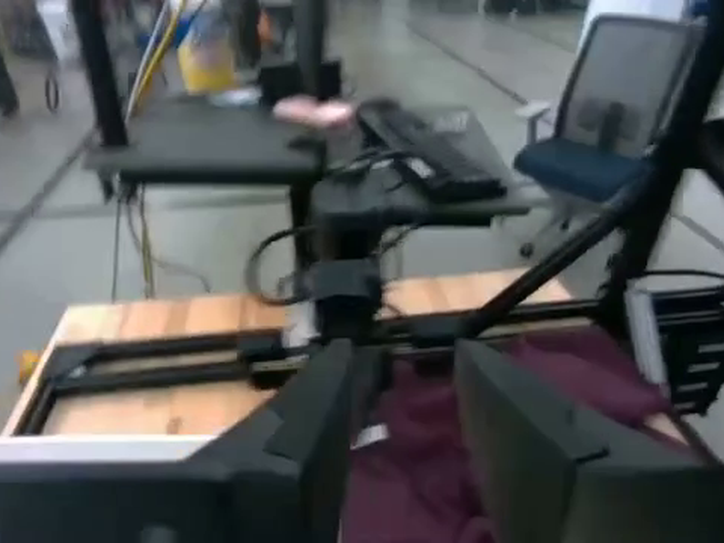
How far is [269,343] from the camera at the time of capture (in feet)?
2.048

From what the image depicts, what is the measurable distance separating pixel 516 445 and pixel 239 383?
0.612m

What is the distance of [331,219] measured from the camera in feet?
1.400

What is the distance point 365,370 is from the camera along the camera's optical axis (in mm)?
436

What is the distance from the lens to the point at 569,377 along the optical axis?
0.676 m

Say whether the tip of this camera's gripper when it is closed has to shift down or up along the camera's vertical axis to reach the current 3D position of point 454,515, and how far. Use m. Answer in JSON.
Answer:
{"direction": "down", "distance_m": 0.234}

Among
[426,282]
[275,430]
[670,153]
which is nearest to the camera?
[275,430]

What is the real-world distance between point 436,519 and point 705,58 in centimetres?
56.4

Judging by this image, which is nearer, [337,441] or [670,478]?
[670,478]

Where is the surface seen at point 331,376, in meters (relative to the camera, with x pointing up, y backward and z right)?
(-0.019, -0.087, -0.005)

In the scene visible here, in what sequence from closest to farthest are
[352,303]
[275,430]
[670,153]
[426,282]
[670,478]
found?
[670,478] → [275,430] → [352,303] → [670,153] → [426,282]

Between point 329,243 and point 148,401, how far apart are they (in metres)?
0.356

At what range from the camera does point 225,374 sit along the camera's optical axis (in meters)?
0.644

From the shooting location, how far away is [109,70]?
2.392ft

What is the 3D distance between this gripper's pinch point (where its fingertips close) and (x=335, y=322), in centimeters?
32.1

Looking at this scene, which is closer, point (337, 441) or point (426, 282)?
point (337, 441)

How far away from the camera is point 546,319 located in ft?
2.576

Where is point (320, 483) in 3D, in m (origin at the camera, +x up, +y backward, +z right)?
(-0.029, -0.066, -0.006)

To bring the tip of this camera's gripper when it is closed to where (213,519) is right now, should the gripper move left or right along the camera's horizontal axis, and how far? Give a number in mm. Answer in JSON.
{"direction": "left", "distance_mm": 21}

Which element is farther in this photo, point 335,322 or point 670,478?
point 335,322

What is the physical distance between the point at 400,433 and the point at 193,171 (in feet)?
1.590

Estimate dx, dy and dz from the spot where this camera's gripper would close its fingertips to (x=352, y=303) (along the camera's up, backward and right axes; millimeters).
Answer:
(-8, -311, -18)

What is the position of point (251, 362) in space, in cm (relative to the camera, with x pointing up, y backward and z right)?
(-11.7, -62.6, -14.2)

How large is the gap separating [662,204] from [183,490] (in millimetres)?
731

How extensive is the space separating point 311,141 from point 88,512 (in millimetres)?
806

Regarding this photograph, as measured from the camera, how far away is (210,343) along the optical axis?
0.684 metres

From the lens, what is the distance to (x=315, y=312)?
0.424m
